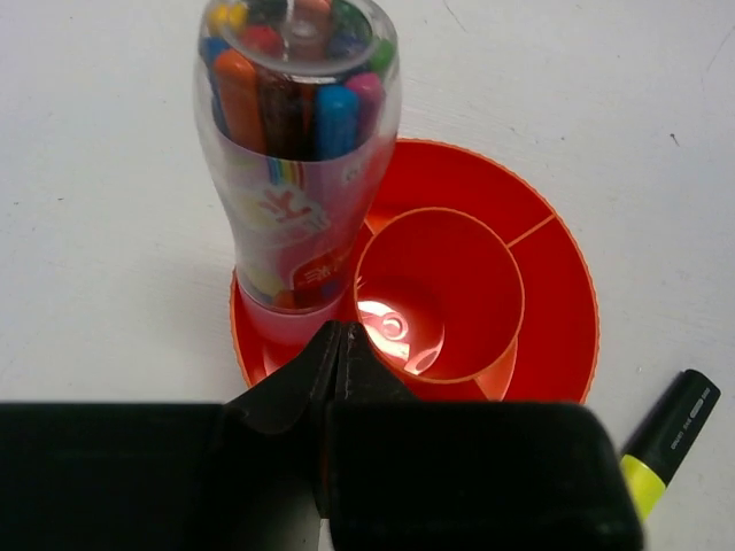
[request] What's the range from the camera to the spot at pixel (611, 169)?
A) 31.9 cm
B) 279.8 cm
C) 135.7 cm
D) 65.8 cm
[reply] A
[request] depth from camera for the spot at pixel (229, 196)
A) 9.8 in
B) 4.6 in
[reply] B
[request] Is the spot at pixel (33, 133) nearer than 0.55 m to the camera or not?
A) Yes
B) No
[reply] A
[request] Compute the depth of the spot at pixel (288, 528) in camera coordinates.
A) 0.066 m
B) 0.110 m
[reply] A
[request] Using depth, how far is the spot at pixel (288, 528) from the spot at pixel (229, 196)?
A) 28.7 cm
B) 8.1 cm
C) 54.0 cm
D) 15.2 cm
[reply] B
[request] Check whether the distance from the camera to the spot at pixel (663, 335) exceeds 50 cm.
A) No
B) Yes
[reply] A
